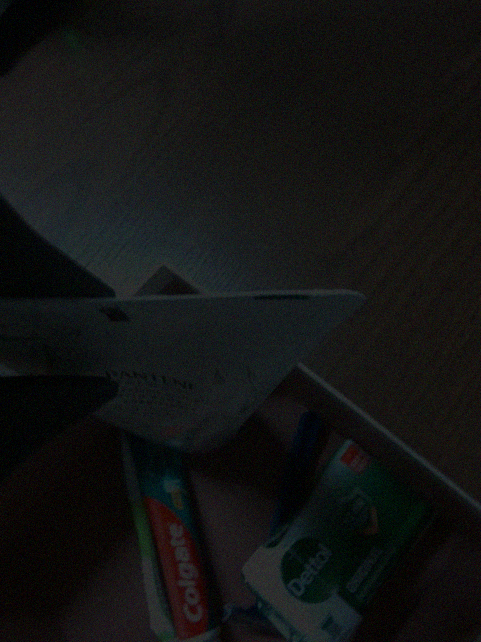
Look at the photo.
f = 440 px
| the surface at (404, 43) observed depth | 14 in |
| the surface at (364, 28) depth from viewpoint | 15 in |
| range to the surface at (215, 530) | 10 in |
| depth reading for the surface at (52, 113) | 16 in |
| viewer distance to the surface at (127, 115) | 15 in |
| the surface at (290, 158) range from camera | 13 in |
